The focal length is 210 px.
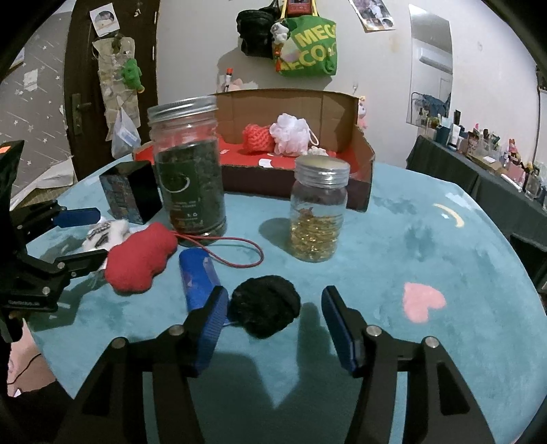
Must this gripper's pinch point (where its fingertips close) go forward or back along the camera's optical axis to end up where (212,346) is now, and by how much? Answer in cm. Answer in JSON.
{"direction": "back", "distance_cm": 4.8}

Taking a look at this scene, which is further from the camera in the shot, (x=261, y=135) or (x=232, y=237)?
(x=261, y=135)

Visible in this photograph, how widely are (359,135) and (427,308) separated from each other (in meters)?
0.269

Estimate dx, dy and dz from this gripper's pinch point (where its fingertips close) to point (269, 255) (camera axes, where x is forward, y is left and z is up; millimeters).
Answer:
(46, 5, 21)

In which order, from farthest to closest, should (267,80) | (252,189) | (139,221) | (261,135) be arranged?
1. (267,80)
2. (261,135)
3. (252,189)
4. (139,221)

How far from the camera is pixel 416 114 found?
0.857 metres

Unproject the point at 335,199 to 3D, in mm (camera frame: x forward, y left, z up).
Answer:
(141, -43, 26)

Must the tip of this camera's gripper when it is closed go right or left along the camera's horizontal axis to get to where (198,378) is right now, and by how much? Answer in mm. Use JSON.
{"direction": "left", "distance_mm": 43}

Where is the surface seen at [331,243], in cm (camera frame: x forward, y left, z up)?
(16.3, -4.6, -0.5)

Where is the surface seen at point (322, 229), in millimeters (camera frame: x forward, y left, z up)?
(153, -36, 6)

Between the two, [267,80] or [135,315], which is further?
[267,80]

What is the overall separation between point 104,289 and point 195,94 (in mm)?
1488

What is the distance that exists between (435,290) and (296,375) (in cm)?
13.6

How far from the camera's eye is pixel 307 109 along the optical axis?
1.277 ft

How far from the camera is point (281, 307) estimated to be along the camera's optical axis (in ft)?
0.371

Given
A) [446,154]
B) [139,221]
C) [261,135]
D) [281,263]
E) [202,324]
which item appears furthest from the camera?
[446,154]

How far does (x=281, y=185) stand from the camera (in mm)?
239

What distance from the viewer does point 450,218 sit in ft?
0.771

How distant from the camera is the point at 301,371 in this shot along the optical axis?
0.327 ft

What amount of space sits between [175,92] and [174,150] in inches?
61.23

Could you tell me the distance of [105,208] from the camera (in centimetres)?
24.5

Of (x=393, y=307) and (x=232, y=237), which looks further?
(x=232, y=237)

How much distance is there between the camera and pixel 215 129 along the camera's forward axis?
143 millimetres

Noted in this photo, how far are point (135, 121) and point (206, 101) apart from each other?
4.837ft

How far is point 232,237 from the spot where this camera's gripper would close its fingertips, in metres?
0.069

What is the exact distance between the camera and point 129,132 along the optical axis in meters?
0.927

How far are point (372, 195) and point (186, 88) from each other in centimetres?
149.6
